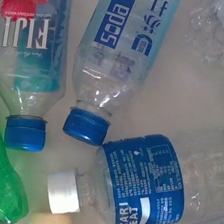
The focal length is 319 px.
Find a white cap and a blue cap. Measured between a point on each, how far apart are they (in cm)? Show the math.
White cap: at (64, 192), depth ≈ 21.6 cm
Blue cap: at (26, 134), depth ≈ 22.8 cm
Gap in the image plane ≈ 4.8 cm
Depth gap = 22.8 - 21.6 = 1.2 cm
Straight-line distance = √(gap in the image plane² + depth gap²) = √(4.8² + 1.2²) = 4.9 cm
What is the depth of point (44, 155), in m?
0.265
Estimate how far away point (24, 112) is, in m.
0.235
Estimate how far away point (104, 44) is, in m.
0.222
